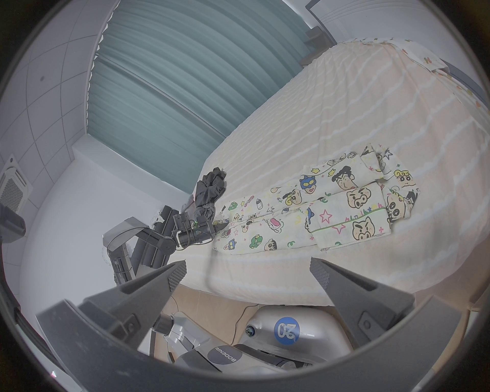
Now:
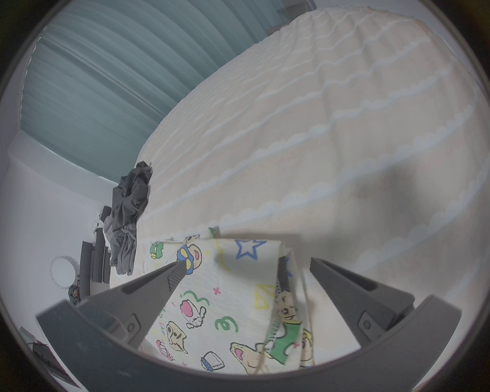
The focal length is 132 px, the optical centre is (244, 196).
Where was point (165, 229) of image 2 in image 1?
[244, 196]
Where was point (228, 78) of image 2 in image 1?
[274, 112]
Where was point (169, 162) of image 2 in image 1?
[241, 166]
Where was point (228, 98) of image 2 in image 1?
[276, 129]
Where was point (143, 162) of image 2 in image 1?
[217, 168]
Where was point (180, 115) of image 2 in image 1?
[242, 137]
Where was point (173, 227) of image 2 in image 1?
[250, 193]
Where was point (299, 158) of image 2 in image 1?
[305, 157]
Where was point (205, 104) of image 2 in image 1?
[261, 131]
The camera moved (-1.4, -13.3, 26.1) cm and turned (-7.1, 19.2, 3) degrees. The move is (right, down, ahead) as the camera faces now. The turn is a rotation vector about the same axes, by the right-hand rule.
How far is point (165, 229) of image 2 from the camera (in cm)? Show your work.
Same point in image 1: (244, 196)
Lens distortion: too large to triangulate
Depth by eye ≈ 25.8 cm
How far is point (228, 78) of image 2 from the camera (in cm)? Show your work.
Same point in image 1: (274, 112)
Lens distortion: too large to triangulate
Depth by eye ≈ 43.8 cm
